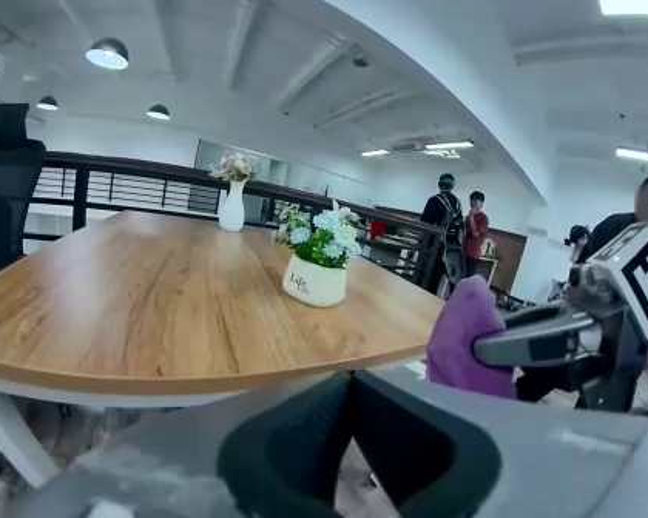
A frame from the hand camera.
The distance from the camera to the spot at pixel (158, 400) is 194 mm.
The camera depth at the spot at pixel (320, 295) is 439 mm.
Straight-line distance, the spot at pixel (185, 173) to the spot at pixel (141, 256): 693 mm.
The spot at pixel (185, 173) appears at a camera distance of 982 mm.
Taking depth into account, the spot at pixel (239, 361) and the spot at pixel (158, 400) are 99 mm apart.
In the comparison between the spot at pixel (239, 361) and the spot at pixel (454, 85), the closer to the camera is the spot at pixel (239, 361).
